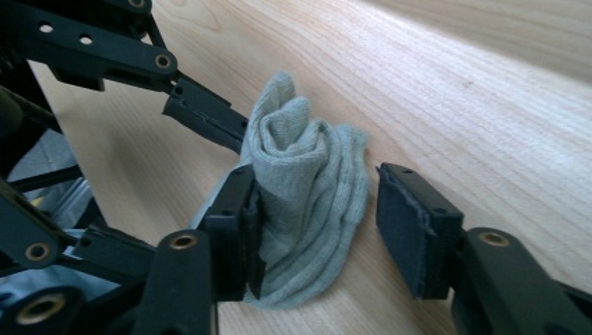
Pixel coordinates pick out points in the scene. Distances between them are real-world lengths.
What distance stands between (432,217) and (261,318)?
82 mm

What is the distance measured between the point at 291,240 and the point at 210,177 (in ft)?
0.237

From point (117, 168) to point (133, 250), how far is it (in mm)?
106

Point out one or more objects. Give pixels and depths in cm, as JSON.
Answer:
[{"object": "rolled sock", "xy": [300, 182], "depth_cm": 8.7}]

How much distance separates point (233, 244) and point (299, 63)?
0.349ft

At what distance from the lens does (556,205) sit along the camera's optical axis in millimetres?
90

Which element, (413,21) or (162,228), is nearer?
(413,21)

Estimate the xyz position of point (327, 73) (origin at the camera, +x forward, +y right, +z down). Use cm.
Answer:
(13.9, 1.5, -4.4)

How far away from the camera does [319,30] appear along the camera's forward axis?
0.490ft

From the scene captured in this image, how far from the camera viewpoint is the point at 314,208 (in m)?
0.097

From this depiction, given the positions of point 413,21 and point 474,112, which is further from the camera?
point 413,21

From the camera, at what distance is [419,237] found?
0.228 feet

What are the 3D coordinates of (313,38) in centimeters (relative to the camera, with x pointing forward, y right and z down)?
(14.9, 0.9, -6.4)

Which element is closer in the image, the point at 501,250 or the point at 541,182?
the point at 501,250

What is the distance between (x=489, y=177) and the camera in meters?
0.100

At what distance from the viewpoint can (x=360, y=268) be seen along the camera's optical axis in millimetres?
107

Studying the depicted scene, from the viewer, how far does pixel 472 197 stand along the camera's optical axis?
100mm

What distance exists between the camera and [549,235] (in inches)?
3.49
